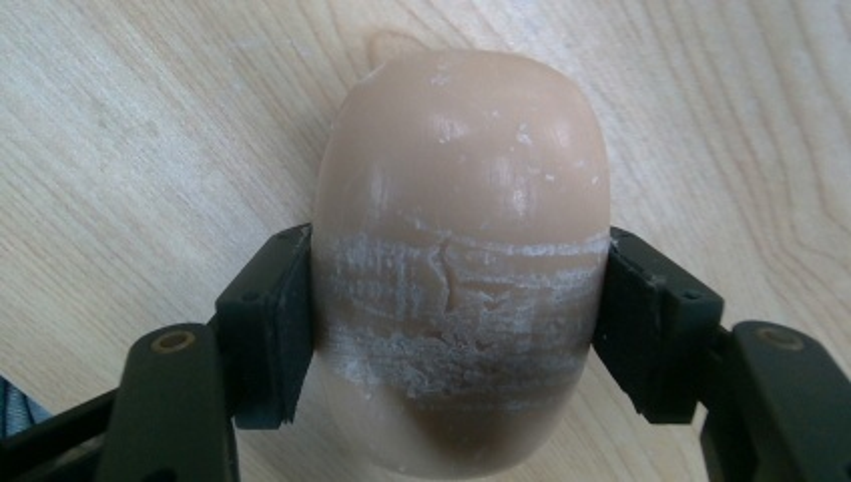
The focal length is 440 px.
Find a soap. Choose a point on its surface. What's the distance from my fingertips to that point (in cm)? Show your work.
Where the fingertips would meet: pixel (459, 266), depth ≈ 11.2 cm
Soap: pixel (458, 244), depth ≈ 6.7 cm
Forward = object depth - fingertip depth = 6.7 - 11.2 = -4.5 cm
Right of the fingertips ≈ -0.4 cm
Down from the fingertips ≈ -0.6 cm
Total distance = sqrt(forward^2 + right^2 + down^2) = sqrt((-4.5)^2 + (-0.4)^2 + (-0.6)^2) = 4.6 cm
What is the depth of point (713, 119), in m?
0.10
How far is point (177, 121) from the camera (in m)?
0.10
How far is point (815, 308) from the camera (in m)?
0.11
